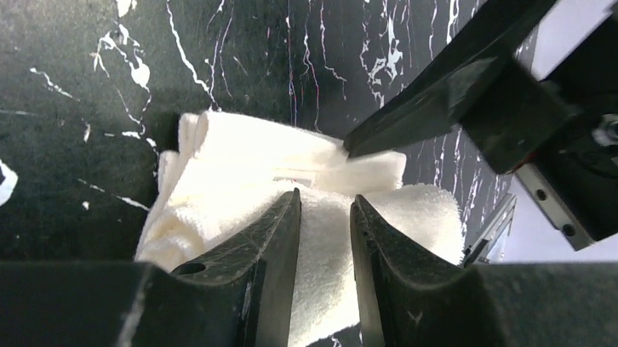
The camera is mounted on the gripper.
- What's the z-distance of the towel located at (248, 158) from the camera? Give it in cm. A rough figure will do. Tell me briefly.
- Roughly 14 centimeters from the viewpoint.
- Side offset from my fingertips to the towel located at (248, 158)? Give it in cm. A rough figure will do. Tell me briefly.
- From here, 3 centimeters to the left.
